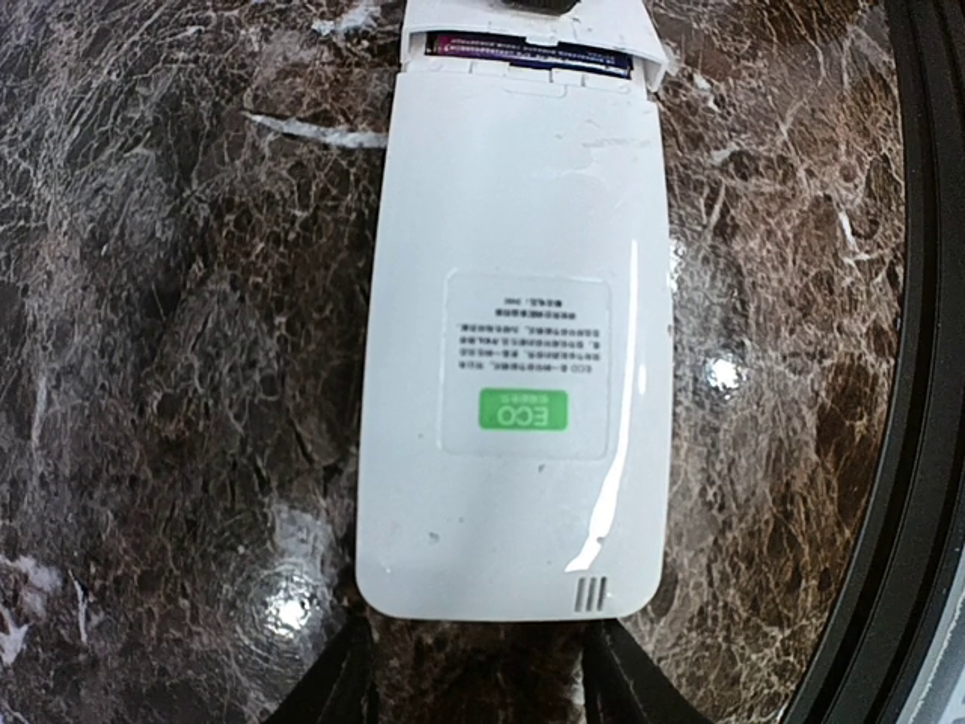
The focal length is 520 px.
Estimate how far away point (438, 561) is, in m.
0.081
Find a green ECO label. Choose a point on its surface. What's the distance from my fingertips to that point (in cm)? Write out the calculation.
Where the fingertips would meet: pixel (482, 638), depth ~ 9.2 cm
Green ECO label: pixel (520, 411), depth ~ 8.4 cm
Forward = object depth - fingertip depth = 8.4 - 9.2 = -0.8 cm
Right of the fingertips ~ 0.6 cm
Down from the fingertips ~ -4.6 cm
Straight-line distance = sqrt(forward**2 + right**2 + down**2) = sqrt((-0.8)**2 + 0.6**2 + (-4.6)**2) = 4.7 cm
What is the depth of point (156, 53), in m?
0.105
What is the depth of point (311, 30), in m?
0.108
